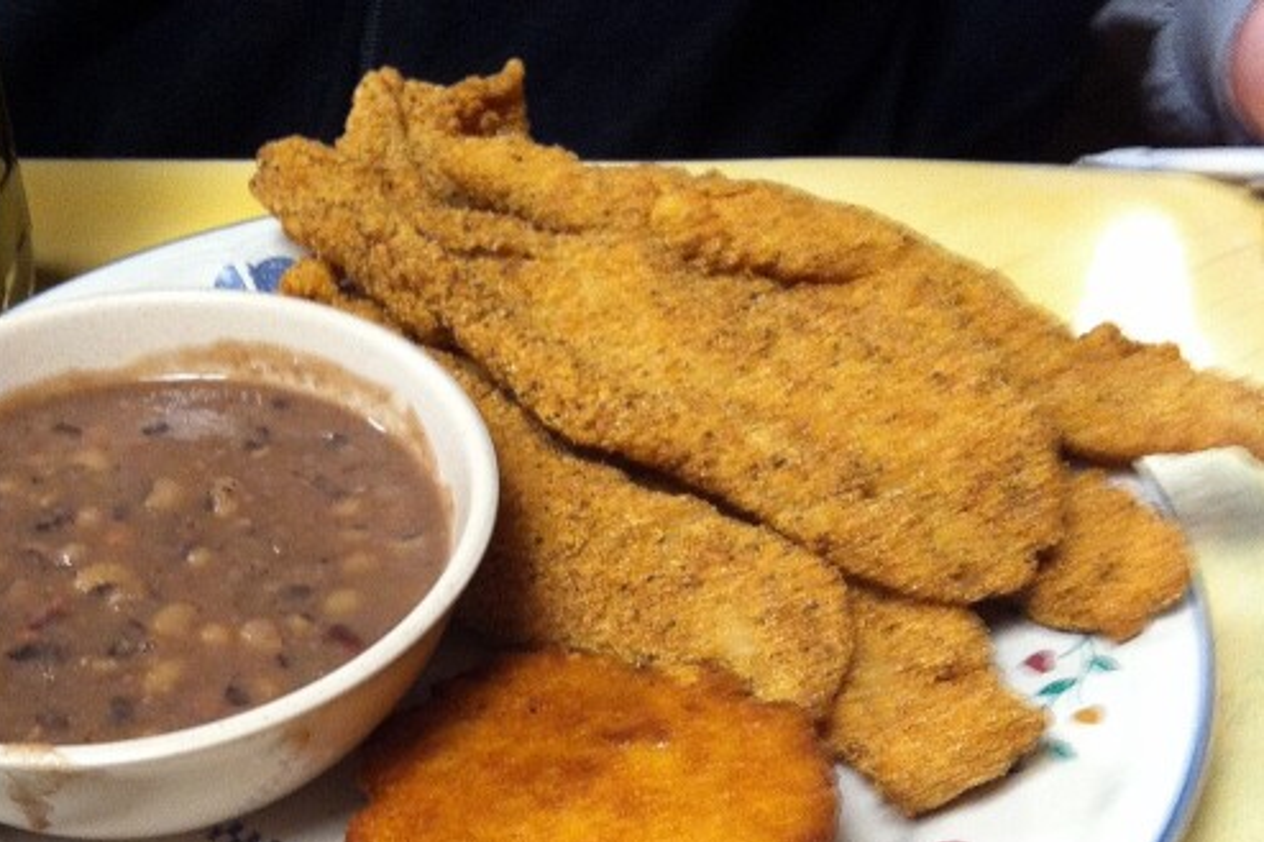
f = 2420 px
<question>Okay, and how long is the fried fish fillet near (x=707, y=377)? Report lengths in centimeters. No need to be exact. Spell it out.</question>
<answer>Seventeen centimetres.</answer>
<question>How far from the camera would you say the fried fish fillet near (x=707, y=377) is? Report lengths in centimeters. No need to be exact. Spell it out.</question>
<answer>Forty-seven centimetres.</answer>
